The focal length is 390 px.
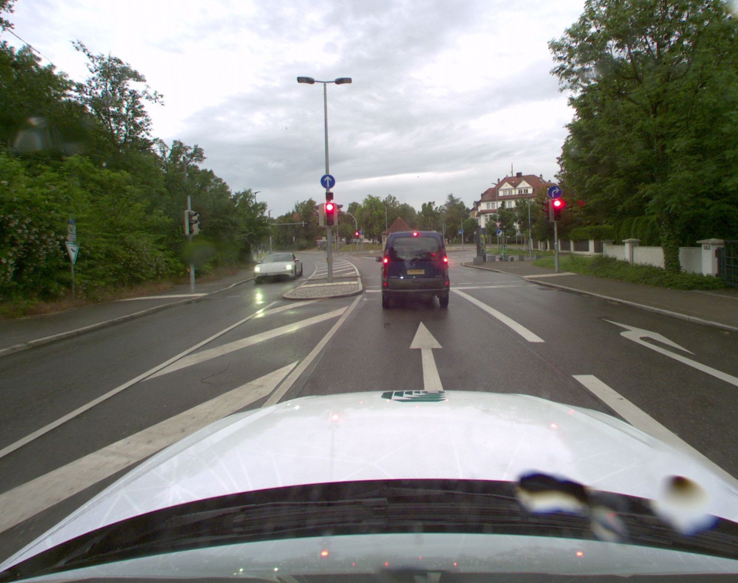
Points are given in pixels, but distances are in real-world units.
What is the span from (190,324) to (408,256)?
16.4 feet

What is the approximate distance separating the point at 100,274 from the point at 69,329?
7.05 meters

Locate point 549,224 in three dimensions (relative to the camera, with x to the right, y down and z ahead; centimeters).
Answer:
(2024, -730, 4056)

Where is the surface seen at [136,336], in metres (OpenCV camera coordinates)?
(-4.37, 0.80, 8.08)

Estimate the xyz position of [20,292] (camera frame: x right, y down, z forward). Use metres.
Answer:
(-9.91, -0.07, 12.34)

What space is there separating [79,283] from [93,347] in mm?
7179

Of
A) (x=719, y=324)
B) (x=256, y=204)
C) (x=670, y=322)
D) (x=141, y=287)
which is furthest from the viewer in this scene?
(x=256, y=204)

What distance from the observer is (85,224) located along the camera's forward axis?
1528cm

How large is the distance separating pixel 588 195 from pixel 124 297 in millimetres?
19188

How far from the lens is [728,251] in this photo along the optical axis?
947 cm

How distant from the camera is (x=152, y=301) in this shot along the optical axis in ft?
45.4

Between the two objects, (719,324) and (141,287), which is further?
(141,287)

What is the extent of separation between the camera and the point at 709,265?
9472 millimetres

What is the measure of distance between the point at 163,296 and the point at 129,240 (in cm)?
286

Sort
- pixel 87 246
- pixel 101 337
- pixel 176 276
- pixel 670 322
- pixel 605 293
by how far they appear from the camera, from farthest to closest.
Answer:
pixel 176 276 → pixel 87 246 → pixel 605 293 → pixel 101 337 → pixel 670 322

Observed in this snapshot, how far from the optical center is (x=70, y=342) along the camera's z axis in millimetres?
8041

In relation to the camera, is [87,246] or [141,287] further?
[141,287]

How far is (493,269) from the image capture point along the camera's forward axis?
64.8 feet

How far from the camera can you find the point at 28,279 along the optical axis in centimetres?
1232

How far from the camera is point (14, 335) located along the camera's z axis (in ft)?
29.2

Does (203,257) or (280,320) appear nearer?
(280,320)

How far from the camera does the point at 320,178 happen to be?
15.4 meters

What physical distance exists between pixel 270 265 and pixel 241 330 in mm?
12104
